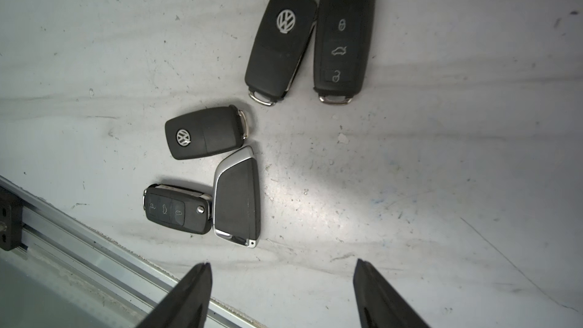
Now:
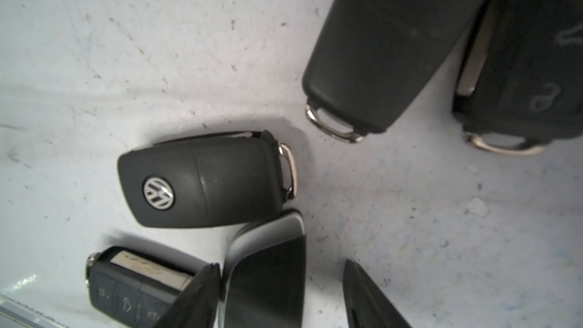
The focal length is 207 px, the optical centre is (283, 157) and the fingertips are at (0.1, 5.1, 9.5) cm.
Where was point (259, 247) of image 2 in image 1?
[232, 164]
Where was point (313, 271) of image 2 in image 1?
[266, 188]
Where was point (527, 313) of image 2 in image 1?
[387, 204]
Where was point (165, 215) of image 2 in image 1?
[186, 149]
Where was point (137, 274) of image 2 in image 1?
[169, 190]
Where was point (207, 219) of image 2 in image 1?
[206, 150]
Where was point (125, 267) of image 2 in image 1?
[163, 188]
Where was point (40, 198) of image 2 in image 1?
[121, 157]
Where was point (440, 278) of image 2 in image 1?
[334, 185]
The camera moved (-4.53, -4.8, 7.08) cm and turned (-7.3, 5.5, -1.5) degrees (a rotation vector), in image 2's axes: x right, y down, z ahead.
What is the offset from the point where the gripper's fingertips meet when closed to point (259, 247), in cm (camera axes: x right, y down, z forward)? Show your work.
Same point in image 1: (232, 164)
Lens distortion: small
With the camera's turn undone = (232, 164) rotated by (7.3, -5.5, 1.5) degrees = (210, 136)
Parallax in y = 136 - 247 = -111 px
Pixels from centre = 136 - 157 = -21 px
Depth = (focal length * move down - pixels from centre * move ahead) / parallax = (207 * (-4.8) - (-21) * 7.08) / (-111) = (-993.6 - (-148.68)) / (-111) = -844.92 / (-111) = 7.6 cm
Right of the camera ~ -0.9 cm
Down from the camera ~ 3.1 cm
Offset = (right, down, depth) - fingertips = (-0.9, 3.1, 7.6) - (0.1, 5.1, 9.5) = (-1.0, -2.0, -1.9) cm
Is that point where the fingertips would close? no
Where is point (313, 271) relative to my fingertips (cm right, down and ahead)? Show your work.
Same point in image 1: (266, 188)
Lens distortion: small
With the camera's turn undone = (266, 188) rotated by (7.3, -5.5, 1.5) degrees = (246, 161)
Parallax in y = 161 - 271 = -110 px
Pixels from centre = 161 - 157 = 4 px
Depth = (focal length * move down - pixels from centre * move ahead) / parallax = (207 * (-4.8) - 4 * 7.08) / (-110) = (-993.6 - 28.32) / (-110) = -1021.92 / (-110) = 9.3 cm
Right of the camera ~ 1.3 cm
Down from the camera ~ 4.8 cm
Offset = (right, down, depth) - fingertips = (1.3, 4.8, 9.3) - (0.1, 5.1, 9.5) = (1.2, -0.3, -0.2) cm
Is that point where the fingertips would close? yes
